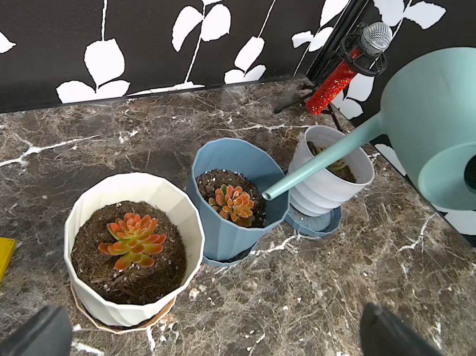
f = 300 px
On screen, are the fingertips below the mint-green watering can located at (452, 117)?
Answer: Yes.
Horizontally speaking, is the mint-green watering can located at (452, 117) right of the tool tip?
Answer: yes
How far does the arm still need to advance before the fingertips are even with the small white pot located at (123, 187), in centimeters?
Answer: 22.7 centimeters from the fingertips.
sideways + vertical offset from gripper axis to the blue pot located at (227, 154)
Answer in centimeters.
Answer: Aligning the claw with the blue pot located at (227, 154) in the gripper frame takes 1.8 centimeters to the right and 11.8 centimeters down.
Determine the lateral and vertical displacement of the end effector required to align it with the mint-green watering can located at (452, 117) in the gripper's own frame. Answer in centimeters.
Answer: The gripper should go 23.9 centimeters to the right and 2.1 centimeters down.
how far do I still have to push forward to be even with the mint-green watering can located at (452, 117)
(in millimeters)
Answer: 220 millimeters or so.
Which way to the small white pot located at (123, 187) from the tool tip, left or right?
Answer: The answer is left.
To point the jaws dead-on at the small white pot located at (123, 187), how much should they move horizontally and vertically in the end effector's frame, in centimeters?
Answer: To center the small white pot located at (123, 187) on the tool axis, the gripper moves 10.6 centimeters to the left and 10.5 centimeters down.
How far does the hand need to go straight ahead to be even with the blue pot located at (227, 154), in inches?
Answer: Still 13.0 inches.
